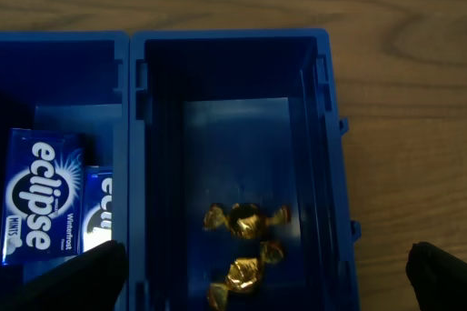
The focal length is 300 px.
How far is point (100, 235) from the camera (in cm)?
17.7
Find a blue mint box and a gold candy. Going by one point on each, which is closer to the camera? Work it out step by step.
Blue mint box: at (43, 192), depth ≈ 17.5 cm
Gold candy: at (247, 222), depth ≈ 19.7 cm
Depths: 17.5 < 19.7
Closer to the camera: blue mint box
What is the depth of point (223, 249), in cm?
20.6
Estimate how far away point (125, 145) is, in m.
0.132
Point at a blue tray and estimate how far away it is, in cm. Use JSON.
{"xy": [218, 131], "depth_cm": 22.2}
